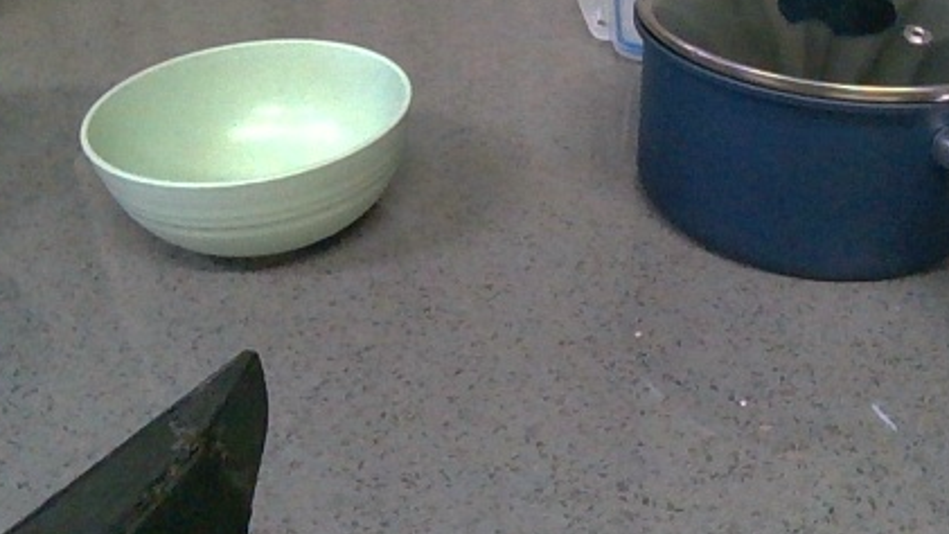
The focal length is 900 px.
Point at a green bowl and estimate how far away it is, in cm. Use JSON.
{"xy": [244, 152], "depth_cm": 42.2}
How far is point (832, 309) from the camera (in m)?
0.344
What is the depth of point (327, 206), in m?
0.345
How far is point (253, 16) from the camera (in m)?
0.619
